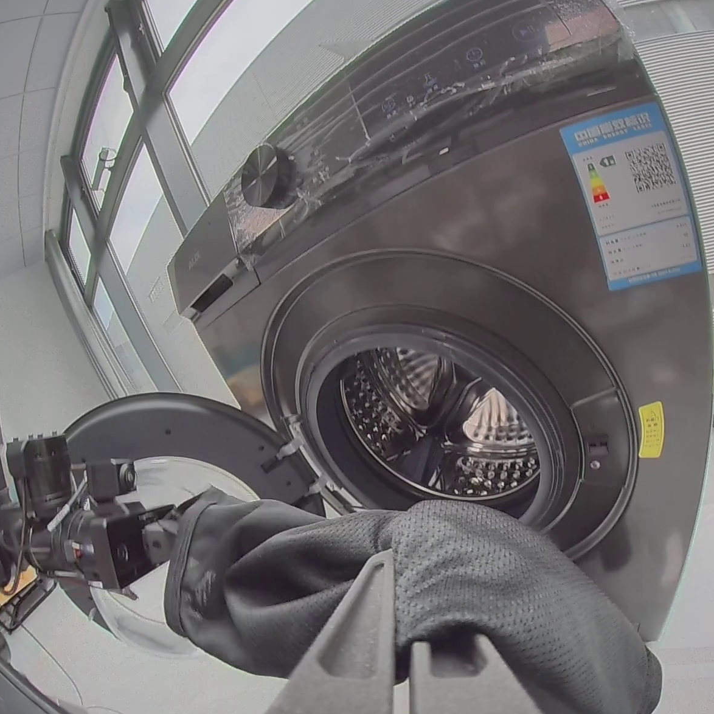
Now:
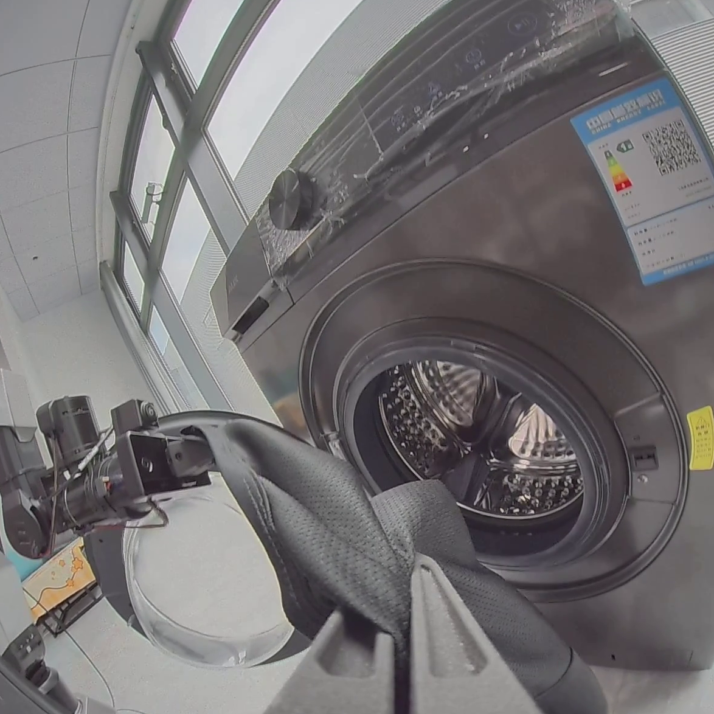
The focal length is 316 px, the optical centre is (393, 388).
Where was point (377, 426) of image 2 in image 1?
[339, 409]
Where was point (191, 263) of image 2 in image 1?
[140, 232]
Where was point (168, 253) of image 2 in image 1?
[117, 222]
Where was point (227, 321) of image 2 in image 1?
[185, 298]
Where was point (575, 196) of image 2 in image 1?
[554, 203]
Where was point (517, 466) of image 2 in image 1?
[471, 449]
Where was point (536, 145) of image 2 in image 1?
[523, 149]
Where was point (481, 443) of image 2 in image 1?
[436, 426]
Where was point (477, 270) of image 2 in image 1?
[453, 264]
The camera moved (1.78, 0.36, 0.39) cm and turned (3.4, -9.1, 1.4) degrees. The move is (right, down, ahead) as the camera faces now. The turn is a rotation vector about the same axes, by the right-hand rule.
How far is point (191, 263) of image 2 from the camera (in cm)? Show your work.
Same point in image 1: (140, 232)
Lens distortion: too large to triangulate
Estimated depth ≈ 182.3 cm
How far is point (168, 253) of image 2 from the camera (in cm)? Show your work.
Same point in image 1: (117, 222)
Lens distortion: too large to triangulate
Estimated depth ≈ 200.1 cm
